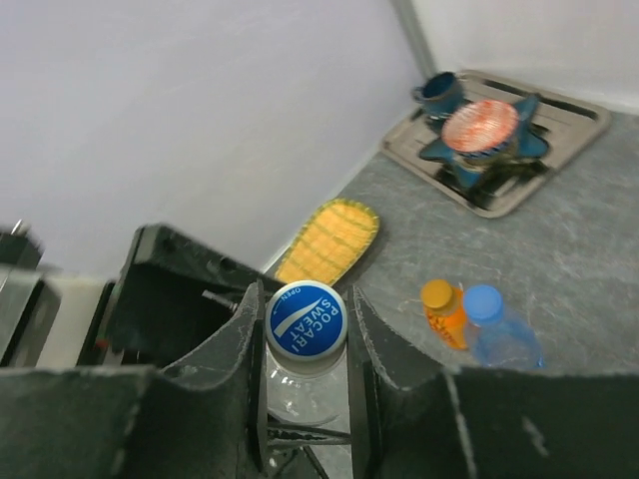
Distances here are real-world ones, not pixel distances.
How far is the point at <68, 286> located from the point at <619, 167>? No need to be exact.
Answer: Approx. 68 centimeters
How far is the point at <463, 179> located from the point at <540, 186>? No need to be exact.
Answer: Approx. 11 centimeters
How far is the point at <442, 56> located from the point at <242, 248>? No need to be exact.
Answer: Approx. 62 centimeters
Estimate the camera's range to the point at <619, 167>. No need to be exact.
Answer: Approx. 56 centimeters
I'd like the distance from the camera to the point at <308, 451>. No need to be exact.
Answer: Approx. 57 centimeters
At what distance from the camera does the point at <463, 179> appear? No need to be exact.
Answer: Approx. 65 centimeters
